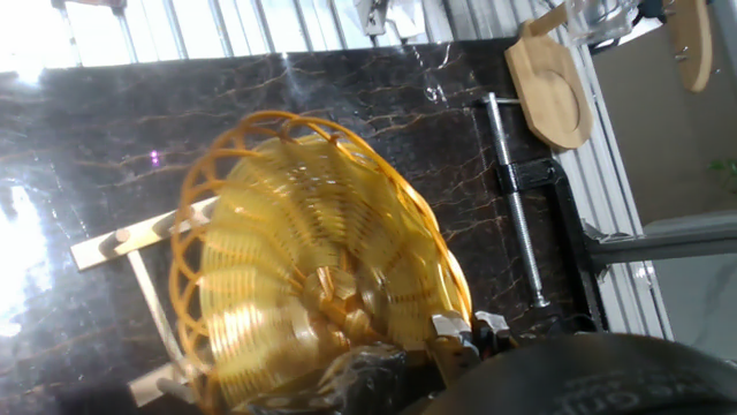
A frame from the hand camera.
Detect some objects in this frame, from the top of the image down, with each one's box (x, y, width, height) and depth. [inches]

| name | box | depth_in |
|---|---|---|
| wooden board | [663, 0, 50, 92] | 21.9 |
| wooden board | [506, 22, 87, 127] | 29.8 |

